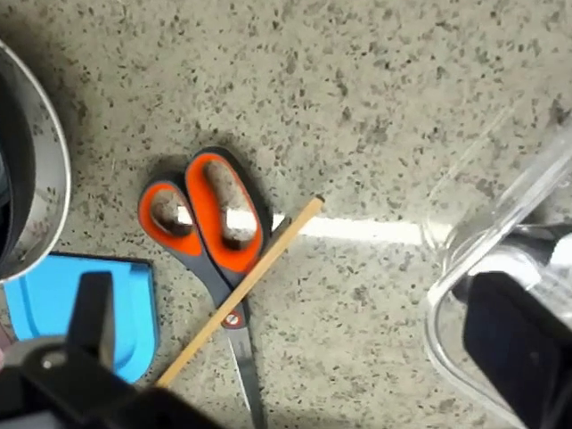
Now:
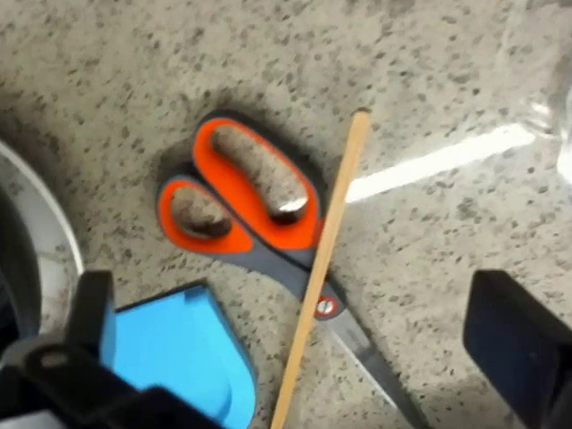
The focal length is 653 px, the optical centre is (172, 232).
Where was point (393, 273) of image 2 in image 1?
[290, 315]
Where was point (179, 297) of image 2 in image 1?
[126, 266]
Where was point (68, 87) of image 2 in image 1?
[113, 76]
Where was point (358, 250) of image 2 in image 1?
[273, 289]
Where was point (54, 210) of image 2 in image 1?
[65, 162]
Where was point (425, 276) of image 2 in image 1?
[311, 326]
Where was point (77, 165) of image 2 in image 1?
[93, 135]
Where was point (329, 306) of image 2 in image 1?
[235, 319]
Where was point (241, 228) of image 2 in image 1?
[196, 237]
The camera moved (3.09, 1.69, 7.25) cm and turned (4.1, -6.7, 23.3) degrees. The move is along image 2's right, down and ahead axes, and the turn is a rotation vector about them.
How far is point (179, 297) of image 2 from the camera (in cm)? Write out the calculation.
Match in image 1: (126, 266)
Lens distortion: small
With the camera's turn undone = (126, 266) rotated by (-4.1, 6.7, -23.3) degrees = (227, 312)
Parallax in x = 227 − 179 = 48 px
Pixels from centre = 227 − 172 = 55 px
Depth = (focal length × move right − pixels from centre × move ahead) / parallax = (653 × 3.09 − 55 × 7.25) / 48 = (2017.77 − 398.75) / 48 = 1619.02 / 48 = 33.7 cm
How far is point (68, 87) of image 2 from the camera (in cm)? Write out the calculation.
Match in image 1: (113, 76)
Lens distortion: small
With the camera's turn undone = (113, 76) rotated by (-4.1, 6.7, -23.3) degrees = (141, 145)
Parallax in x = 141 − 68 = 73 px
Pixels from centre = 141 − 172 = -31 px
Depth = (focal length × move right − pixels from centre × move ahead) / parallax = (653 × 3.09 − (-31) × 7.25) / 73 = (2017.77 − (-224.75)) / 73 = 2242.52 / 73 = 30.7 cm
